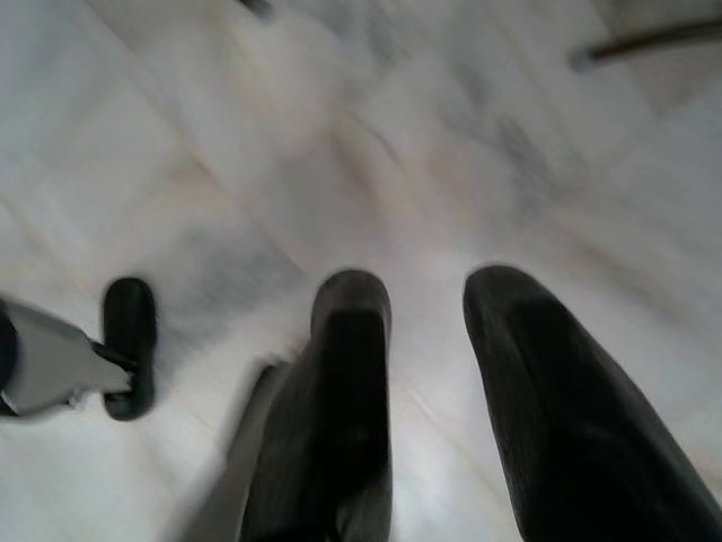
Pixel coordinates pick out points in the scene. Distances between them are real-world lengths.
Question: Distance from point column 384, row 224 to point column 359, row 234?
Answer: About 38 mm

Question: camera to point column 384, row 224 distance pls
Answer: About 643 mm

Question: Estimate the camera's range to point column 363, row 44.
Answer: About 642 mm

